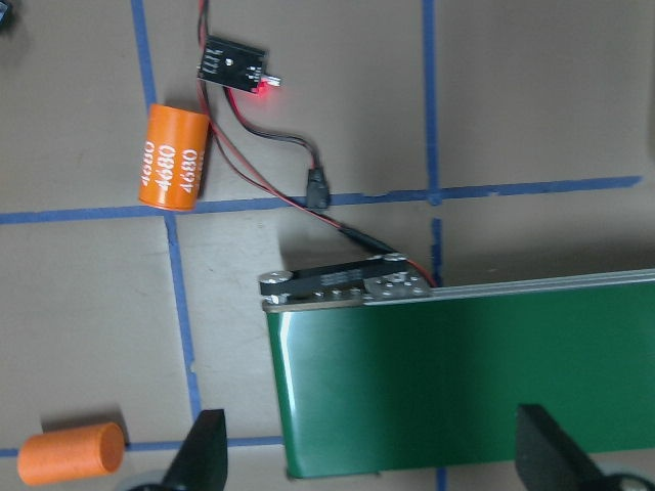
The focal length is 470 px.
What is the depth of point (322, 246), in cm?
41.2
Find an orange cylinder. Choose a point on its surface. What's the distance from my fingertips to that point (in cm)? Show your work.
Where the fingertips would meet: at (367, 417), depth ~ 16.0 cm
Orange cylinder: at (176, 138), depth ~ 36.0 cm
Forward = object depth - fingertip depth = 36.0 - 16.0 = 20.0 cm
Right of the fingertips ~ -12.9 cm
Down from the fingertips ~ -14.0 cm
Straight-line distance = sqrt(forward**2 + right**2 + down**2) = sqrt(20.0**2 + (-12.9)**2 + (-14.0)**2) = 27.6 cm
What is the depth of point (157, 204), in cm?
37.3
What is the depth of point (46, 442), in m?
0.43
